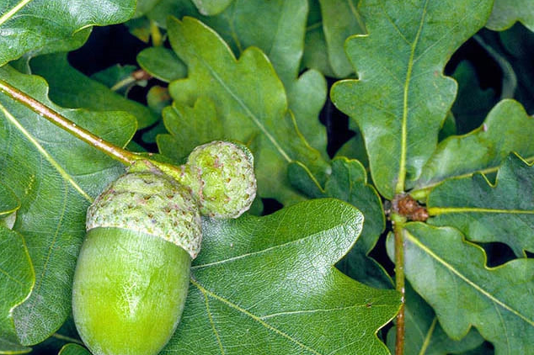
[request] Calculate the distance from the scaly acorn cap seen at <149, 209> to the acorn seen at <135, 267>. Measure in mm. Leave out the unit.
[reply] 10
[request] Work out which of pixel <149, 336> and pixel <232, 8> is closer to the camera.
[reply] pixel <149, 336>
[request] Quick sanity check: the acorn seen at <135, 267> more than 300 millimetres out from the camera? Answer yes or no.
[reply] no
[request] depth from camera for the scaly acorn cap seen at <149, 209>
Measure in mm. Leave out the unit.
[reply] 199
